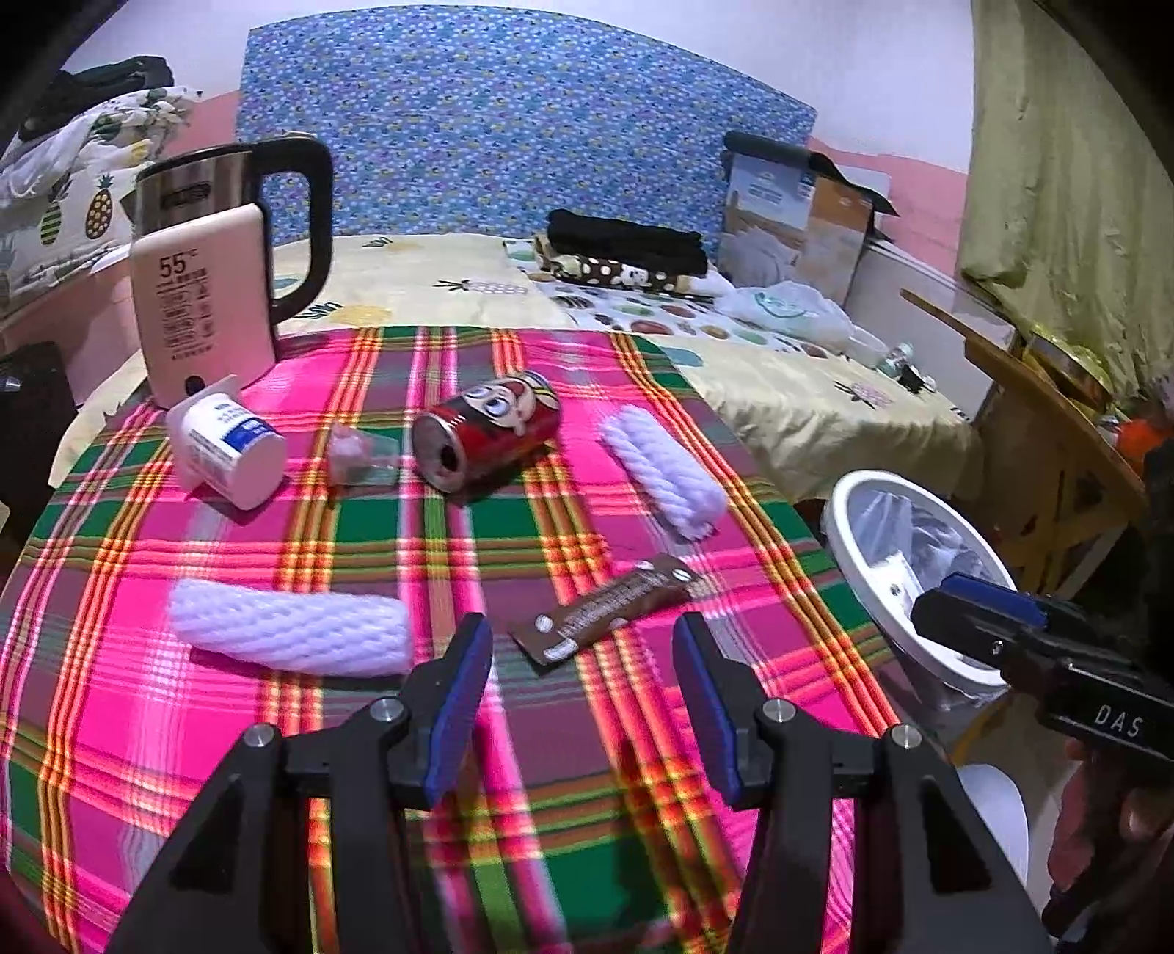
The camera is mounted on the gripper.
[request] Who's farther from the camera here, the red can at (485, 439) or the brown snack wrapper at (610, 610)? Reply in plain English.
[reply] Between the red can at (485, 439) and the brown snack wrapper at (610, 610), the one lying at greater depth is the red can.
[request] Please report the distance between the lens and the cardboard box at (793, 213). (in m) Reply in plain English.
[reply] The cardboard box at (793, 213) has a depth from the camera of 0.978 metres.
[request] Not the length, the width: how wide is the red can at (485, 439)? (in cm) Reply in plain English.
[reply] The estimated width of the red can at (485, 439) is 4.7 centimetres.
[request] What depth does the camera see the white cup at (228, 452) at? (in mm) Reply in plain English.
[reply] The estimated depth of the white cup at (228, 452) from the camera is 181 millimetres.
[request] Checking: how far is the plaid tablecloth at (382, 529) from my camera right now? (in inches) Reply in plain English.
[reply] Looking through the camera, the plaid tablecloth at (382, 529) is about 8.7 inches away.
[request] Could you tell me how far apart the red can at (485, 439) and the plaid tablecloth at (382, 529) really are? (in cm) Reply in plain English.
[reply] The red can at (485, 439) and the plaid tablecloth at (382, 529) sit about 7.3 centimetres from each other.
